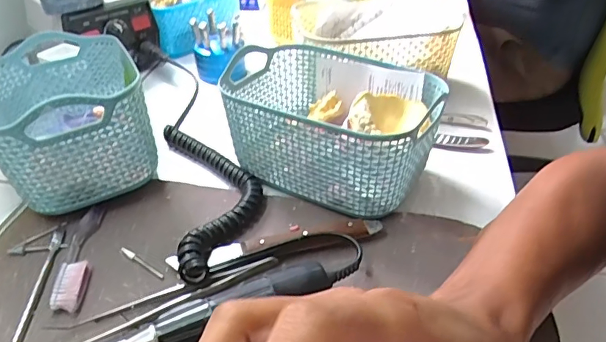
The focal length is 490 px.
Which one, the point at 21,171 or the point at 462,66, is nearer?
the point at 21,171

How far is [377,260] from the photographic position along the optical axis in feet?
1.14

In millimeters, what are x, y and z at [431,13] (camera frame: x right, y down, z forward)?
(206, -251, 787)

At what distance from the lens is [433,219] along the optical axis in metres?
0.38

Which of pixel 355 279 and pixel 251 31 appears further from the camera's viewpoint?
pixel 251 31

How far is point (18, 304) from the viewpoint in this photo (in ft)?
1.04

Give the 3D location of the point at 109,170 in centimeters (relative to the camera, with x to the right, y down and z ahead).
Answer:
(-14.3, 0.0, 36.5)

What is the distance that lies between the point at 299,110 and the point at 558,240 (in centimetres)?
27.0

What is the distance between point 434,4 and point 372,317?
27.57 inches

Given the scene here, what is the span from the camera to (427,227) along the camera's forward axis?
375mm

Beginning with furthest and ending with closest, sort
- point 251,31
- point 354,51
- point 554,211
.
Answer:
1. point 251,31
2. point 354,51
3. point 554,211

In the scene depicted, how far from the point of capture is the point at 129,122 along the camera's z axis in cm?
35.7

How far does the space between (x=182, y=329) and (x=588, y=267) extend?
24.6 centimetres

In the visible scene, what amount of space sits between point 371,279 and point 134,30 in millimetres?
403

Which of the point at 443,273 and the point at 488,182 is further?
the point at 488,182

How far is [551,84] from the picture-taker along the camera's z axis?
4.159ft

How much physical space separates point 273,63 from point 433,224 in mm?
202

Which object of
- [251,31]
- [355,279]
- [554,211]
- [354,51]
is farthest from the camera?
[251,31]

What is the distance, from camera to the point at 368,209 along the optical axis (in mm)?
365

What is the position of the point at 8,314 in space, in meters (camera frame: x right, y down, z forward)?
(-0.186, 0.091, 0.310)

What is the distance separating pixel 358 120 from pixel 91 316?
9.28 inches

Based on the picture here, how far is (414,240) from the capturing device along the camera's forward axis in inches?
14.48

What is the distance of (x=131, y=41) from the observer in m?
0.56
